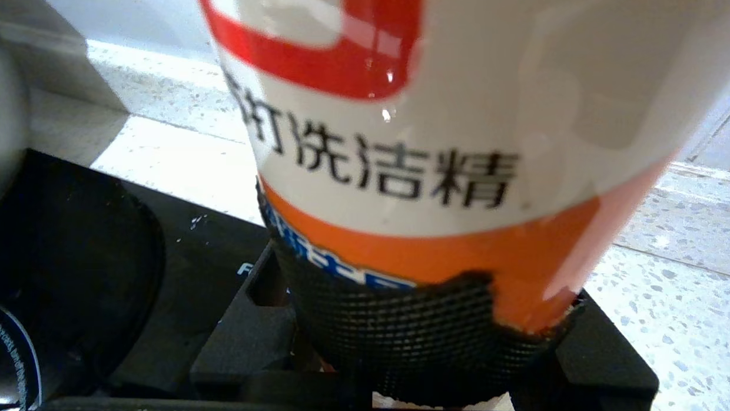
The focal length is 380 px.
Q: Distance between pixel <713, 385> and pixel <232, 188> please
Give it in cm.
A: 23.8 centimeters
Q: I want to know how far pixel <232, 188> is from the camera. Give it in cm.
A: 22.5 centimeters
Q: Distance of pixel <80, 205> from the lens (cm)?
A: 21.8 centimeters
Q: How far is pixel <66, 237> beyond pixel <713, 385> as seen from the camera (cm)?
A: 6.6 centimeters
Q: How far do you reckon pixel <713, 264> is from pixel <222, 287> (cm)?
A: 22.6 centimeters
Q: What's the distance to pixel <713, 264> from the camera position (cm)?
A: 17.0 centimeters
Q: Depth-wise, pixel <222, 287> or pixel <181, 116>: which comes first?
A: pixel <222, 287>
Q: Pixel <66, 237> and pixel <80, 205>: distance (cm)?
A: 2.3 centimeters
